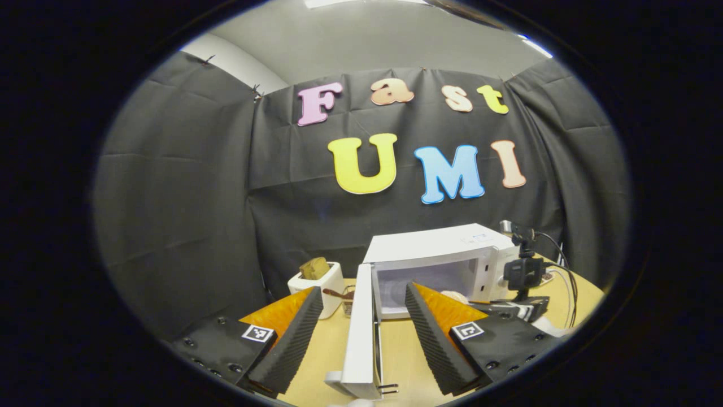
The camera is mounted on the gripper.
Can you tell how far the spot at pixel (284,126) is from the camera? I need it in m. Answer: 0.930 m
Depth of the spot at pixel (412,115) from the viewer? I need it in m. Answer: 0.868 m
please estimate depth for the spot at pixel (330,233)
I need it in m. Answer: 0.863 m
Say how far the spot at pixel (284,126) is from the spot at pixel (438,204). I need it in m. Answer: 1.005 m
In three-dimensional space, how far apart are the spot at pixel (330,233) and the spot at pixel (312,199)? I need it in m. Answer: 0.210 m
